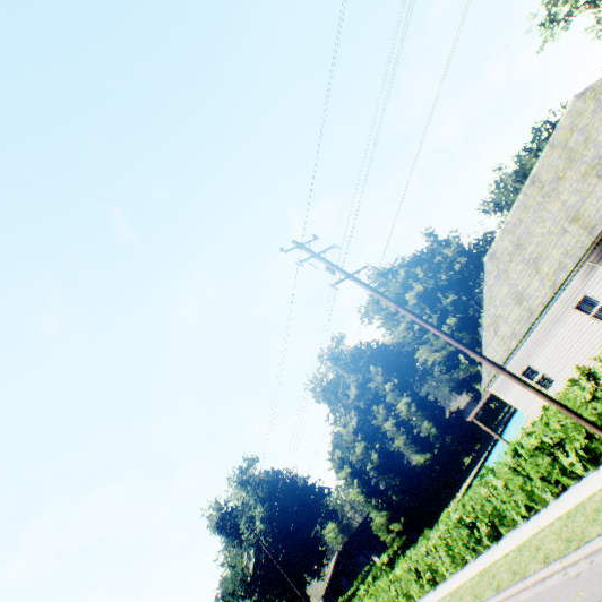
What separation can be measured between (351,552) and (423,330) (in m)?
32.2

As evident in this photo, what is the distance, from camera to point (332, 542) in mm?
81522

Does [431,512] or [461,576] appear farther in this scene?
[431,512]

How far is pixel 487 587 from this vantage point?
12.7 m

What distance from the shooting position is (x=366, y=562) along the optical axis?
68113 mm

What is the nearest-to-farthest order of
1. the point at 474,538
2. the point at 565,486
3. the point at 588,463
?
1. the point at 588,463
2. the point at 565,486
3. the point at 474,538

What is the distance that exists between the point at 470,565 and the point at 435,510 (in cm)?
3093

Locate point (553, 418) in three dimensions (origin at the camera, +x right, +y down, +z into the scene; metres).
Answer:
(7.57, 3.49, 11.53)

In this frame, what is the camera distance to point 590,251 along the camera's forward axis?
54.6ft

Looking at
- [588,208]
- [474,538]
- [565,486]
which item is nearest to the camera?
[565,486]

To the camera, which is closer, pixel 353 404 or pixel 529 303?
pixel 529 303

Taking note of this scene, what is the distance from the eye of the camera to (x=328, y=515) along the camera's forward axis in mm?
63679

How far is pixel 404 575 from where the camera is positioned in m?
21.1

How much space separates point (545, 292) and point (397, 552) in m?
33.8

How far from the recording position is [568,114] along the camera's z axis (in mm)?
19187

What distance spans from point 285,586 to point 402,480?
71.7ft

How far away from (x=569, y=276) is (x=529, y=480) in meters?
9.74

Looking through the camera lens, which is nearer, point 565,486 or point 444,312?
point 565,486

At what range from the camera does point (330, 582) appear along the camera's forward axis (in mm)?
64955

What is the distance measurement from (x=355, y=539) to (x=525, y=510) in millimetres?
43723

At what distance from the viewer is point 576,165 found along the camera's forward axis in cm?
1814

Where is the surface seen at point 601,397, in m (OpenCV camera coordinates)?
(8.38, 2.68, 10.80)

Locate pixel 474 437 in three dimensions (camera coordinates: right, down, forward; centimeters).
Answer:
(2150, 1686, 4716)
